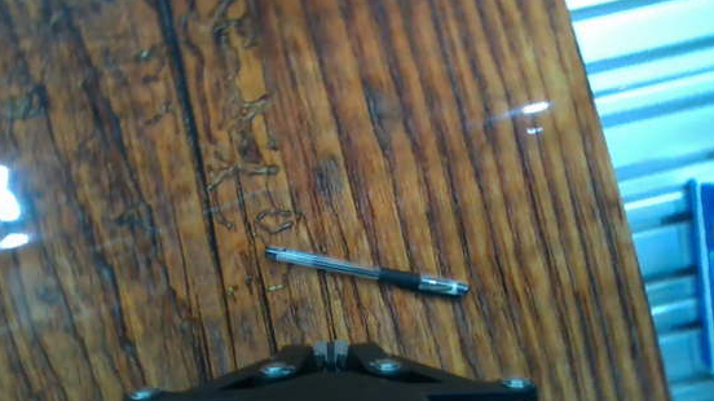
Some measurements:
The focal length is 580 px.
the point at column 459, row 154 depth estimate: 43 cm
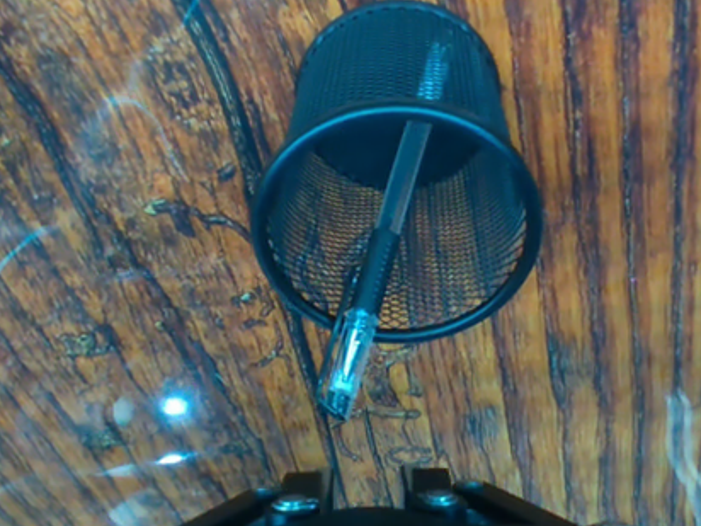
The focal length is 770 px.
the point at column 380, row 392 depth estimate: 42 cm
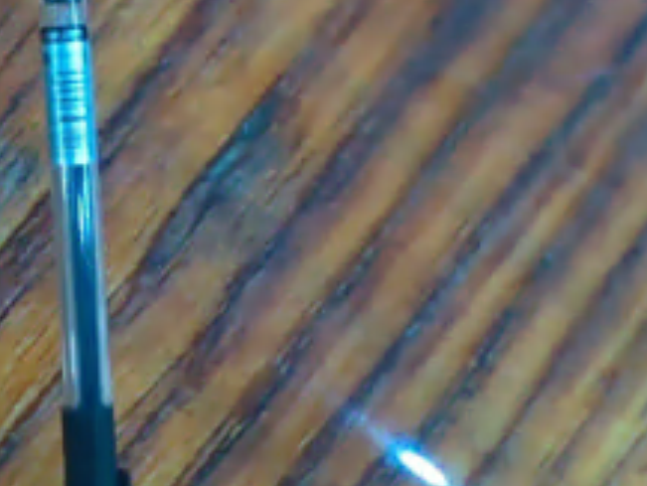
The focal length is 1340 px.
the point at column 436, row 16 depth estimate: 34 cm
